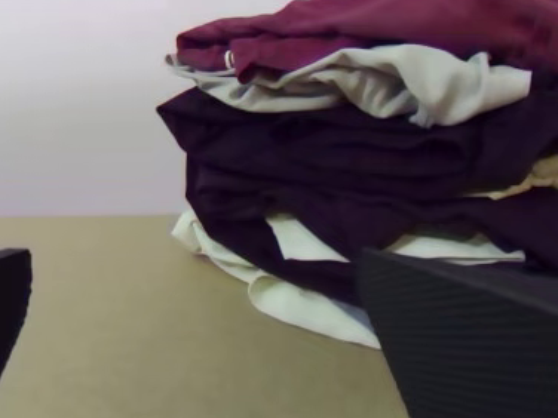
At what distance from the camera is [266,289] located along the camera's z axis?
1.262ft

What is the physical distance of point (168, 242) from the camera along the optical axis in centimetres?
49.5

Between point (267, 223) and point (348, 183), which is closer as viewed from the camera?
point (348, 183)

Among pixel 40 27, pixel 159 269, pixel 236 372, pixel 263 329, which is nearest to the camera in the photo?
pixel 236 372

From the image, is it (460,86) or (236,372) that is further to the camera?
(236,372)

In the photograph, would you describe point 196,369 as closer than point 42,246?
Yes

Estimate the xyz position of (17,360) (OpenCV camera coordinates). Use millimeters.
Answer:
(-171, 109, 302)

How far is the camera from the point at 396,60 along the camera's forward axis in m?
0.275

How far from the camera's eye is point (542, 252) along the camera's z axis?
25.8 cm

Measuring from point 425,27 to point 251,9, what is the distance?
14.14 inches

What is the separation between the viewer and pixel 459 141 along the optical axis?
0.268 metres

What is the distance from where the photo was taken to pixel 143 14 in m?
0.576

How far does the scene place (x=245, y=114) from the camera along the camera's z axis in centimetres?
36.9

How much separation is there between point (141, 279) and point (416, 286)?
14.35 inches

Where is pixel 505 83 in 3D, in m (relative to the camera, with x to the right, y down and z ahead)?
(0.126, -0.064, 0.255)

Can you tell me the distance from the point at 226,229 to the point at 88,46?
0.344 metres

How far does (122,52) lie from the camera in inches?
23.17

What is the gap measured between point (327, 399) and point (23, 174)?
526 mm

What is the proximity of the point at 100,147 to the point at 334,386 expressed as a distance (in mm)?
461

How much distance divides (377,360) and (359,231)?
8.5cm

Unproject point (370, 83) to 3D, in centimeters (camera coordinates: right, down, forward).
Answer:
(5.7, -7.6, 30.5)

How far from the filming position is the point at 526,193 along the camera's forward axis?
270 millimetres

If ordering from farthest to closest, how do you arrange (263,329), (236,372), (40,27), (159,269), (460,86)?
1. (40,27)
2. (159,269)
3. (263,329)
4. (236,372)
5. (460,86)
